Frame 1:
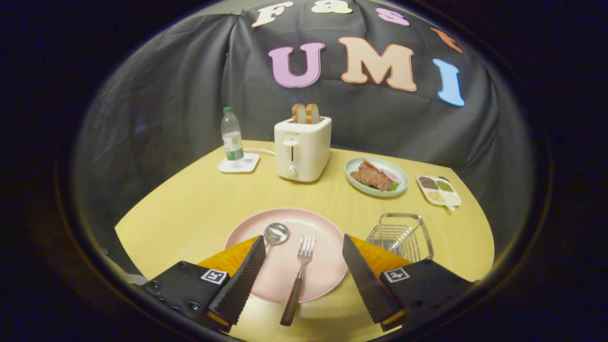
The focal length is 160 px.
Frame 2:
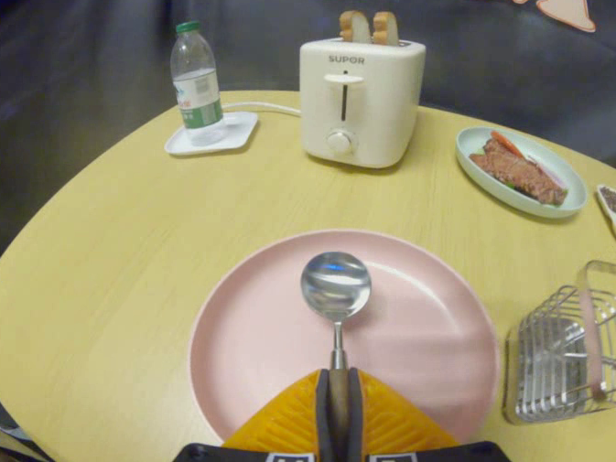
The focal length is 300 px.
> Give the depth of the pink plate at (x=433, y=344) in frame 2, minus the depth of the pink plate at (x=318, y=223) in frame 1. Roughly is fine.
-11 centimetres
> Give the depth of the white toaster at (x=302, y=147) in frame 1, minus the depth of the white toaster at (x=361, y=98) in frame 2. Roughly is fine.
10 centimetres
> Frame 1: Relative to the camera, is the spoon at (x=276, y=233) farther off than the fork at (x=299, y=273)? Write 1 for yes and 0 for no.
1
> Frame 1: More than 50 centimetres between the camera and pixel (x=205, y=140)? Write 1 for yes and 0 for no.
1
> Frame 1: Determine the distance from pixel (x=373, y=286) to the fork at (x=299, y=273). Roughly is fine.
~20 centimetres
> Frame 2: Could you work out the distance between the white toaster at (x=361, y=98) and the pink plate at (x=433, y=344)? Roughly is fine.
~28 centimetres
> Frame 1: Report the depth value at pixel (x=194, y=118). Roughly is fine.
~68 centimetres
